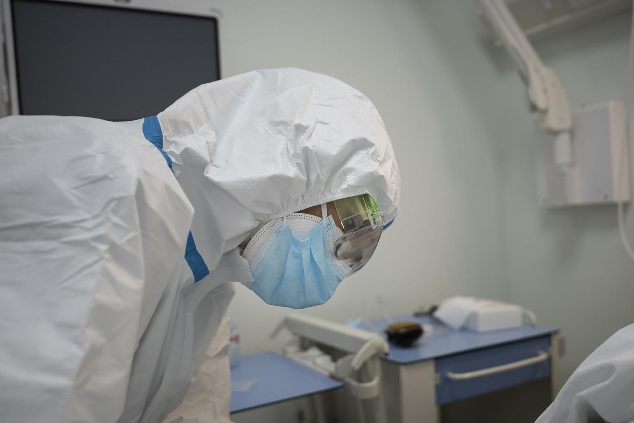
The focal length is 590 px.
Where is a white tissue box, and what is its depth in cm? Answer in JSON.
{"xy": [478, 314], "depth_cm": 126.5}
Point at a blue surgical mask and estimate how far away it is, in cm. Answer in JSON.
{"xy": [294, 261], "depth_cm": 71.5}
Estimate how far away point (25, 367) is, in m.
0.44
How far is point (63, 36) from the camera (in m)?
1.02
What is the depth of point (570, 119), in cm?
129.6
